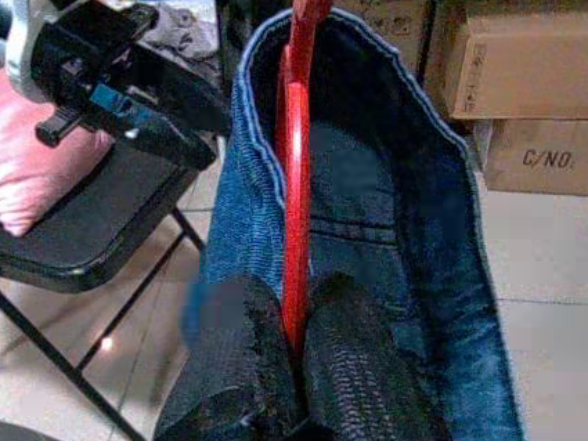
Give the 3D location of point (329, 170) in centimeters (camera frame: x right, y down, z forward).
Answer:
(1.1, -1.5, 17.8)

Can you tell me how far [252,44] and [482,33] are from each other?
1171mm

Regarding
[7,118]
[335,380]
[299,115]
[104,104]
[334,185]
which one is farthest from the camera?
[7,118]

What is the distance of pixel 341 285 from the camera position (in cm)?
8.4

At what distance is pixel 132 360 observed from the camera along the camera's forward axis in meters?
1.071

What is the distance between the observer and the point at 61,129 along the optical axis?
0.298 metres

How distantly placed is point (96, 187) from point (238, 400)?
0.904 meters

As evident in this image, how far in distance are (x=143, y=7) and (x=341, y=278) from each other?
0.295 meters

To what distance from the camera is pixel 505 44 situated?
1.189 m

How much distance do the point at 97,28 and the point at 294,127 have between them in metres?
0.253

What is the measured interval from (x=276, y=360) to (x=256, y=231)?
51mm

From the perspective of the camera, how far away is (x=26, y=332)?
2.843 ft

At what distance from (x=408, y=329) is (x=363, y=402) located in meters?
0.141

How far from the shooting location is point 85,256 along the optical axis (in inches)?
31.69

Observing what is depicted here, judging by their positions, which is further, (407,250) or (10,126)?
(10,126)

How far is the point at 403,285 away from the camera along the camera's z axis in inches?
7.77

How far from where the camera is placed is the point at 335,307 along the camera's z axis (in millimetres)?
77

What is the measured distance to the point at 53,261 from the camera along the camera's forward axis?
0.796m

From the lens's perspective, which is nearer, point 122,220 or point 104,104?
point 104,104

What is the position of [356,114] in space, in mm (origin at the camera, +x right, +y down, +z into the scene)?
(18, -32, 172)

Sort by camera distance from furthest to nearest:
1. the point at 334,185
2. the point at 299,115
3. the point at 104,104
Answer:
the point at 104,104, the point at 334,185, the point at 299,115

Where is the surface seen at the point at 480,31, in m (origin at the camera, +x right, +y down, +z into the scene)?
(0.377, -0.385, 1.201)
